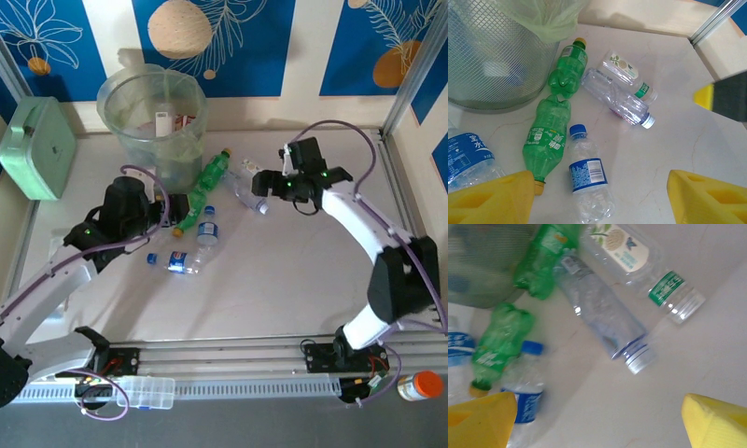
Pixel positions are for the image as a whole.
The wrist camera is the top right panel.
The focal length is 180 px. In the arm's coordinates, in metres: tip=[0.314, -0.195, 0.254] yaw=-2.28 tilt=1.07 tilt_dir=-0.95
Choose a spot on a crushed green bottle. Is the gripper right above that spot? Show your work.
Crushed green bottle: at (558, 112)
Spot straight below the gripper: (541, 212)
Error right in the picture ≈ -0.002 m
Error up in the picture ≈ 0.146 m
Picture right, in the arm's axes = (cos(yaw), sin(yaw)) = (cos(-2.28), sin(-2.28)) = (-0.651, -0.759)
Picture up, in the arm's axes = (-sin(yaw), cos(yaw)) = (0.759, -0.651)
Move = error right × picture right + error up × picture up = -0.002 × (-0.651, -0.759) + 0.146 × (0.759, -0.651) = (0.112, -0.094) m
New position = tip + move = (0.314, -0.195) + (0.112, -0.094) = (0.426, -0.289) m
Length of the move = √(0.112² + (-0.094)²) = 0.146 m
Lined up (within 0.02 m)? 0.146 ≥ 0.02, so no
